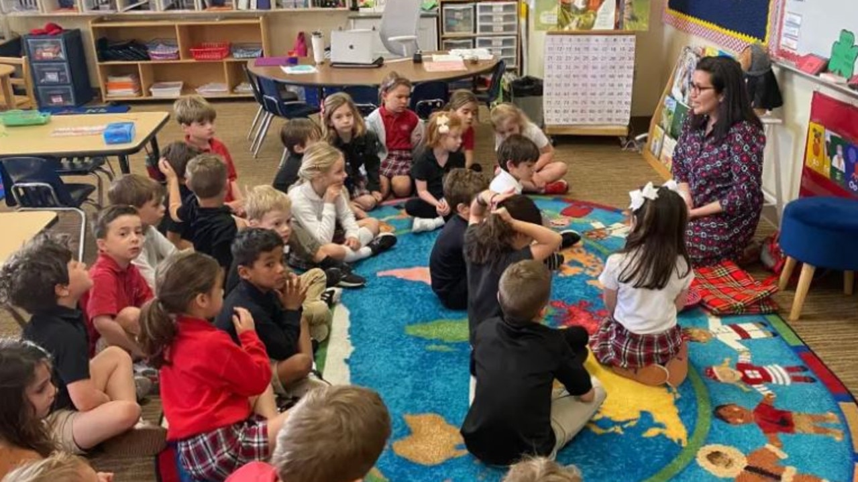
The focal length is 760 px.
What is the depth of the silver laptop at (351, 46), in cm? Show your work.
Opposite edges: (330, 46), (376, 46)
Real size ≈ 34.4 cm
Size in pixels = 376 − 330 = 46 px
Depth = focal length × real size ÷ size in pixels = 760 × 34.4 ÷ 46 = 568.3 cm
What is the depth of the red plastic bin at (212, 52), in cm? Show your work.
Opposite edges: (189, 52), (230, 51)
Real size ≈ 39.5 cm
Size in pixels = √((230 − 189)² + (52 − 51)²) = 41 px
Depth = focal length × real size ÷ size in pixels = 760 × 39.5 ÷ 41 = 732.2 cm
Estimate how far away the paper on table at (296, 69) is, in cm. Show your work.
Opposite edges: (281, 70), (317, 68)
Real size ≈ 25.8 cm
Size in pixels = √((317 − 281)² + (70 − 68)²) = 36 px
Depth = focal length × real size ÷ size in pixels = 760 × 25.8 ÷ 36 = 544.7 cm
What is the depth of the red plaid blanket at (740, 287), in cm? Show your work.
Opposite edges: (691, 290), (777, 286)
Real size ≈ 38.9 cm
Size in pixels = √((777 − 691)² + (290 − 286)²) = 86 px
Depth = focal length × real size ÷ size in pixels = 760 × 38.9 ÷ 86 = 343.8 cm
